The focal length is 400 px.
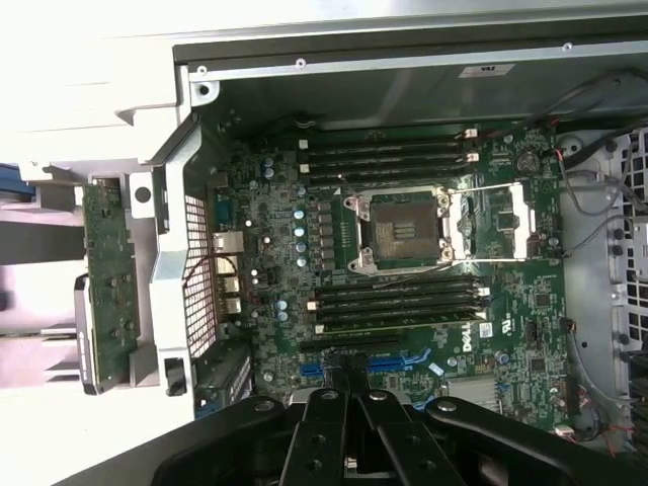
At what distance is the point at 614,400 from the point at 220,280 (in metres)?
0.35

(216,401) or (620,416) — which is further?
(620,416)

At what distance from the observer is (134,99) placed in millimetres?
200

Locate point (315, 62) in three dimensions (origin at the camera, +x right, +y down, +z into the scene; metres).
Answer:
(-0.004, -0.094, 0.201)

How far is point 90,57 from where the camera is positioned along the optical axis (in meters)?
0.36

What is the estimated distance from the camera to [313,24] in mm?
197

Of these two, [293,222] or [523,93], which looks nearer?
[523,93]

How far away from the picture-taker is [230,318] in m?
0.34

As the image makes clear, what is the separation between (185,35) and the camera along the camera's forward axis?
0.645 ft

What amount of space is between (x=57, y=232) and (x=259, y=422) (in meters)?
0.30

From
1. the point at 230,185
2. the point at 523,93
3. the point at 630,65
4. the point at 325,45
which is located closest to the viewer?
the point at 325,45

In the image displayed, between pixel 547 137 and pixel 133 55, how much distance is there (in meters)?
0.33

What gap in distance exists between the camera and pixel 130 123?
219 millimetres

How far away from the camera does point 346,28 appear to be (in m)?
0.20

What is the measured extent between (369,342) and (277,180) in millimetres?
163

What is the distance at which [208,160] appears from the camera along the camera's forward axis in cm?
25.9

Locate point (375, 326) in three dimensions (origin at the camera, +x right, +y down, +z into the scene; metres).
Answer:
(0.045, 0.068, 0.346)

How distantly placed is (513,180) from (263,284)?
0.24 meters

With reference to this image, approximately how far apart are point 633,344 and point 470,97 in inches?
10.85

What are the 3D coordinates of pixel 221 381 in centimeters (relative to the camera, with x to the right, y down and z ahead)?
(-6.5, 8.6, 25.6)

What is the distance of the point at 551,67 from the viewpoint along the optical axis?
23.8 cm

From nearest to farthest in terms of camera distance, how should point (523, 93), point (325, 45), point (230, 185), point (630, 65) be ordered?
point (325, 45)
point (630, 65)
point (523, 93)
point (230, 185)

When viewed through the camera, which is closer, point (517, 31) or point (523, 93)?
point (517, 31)
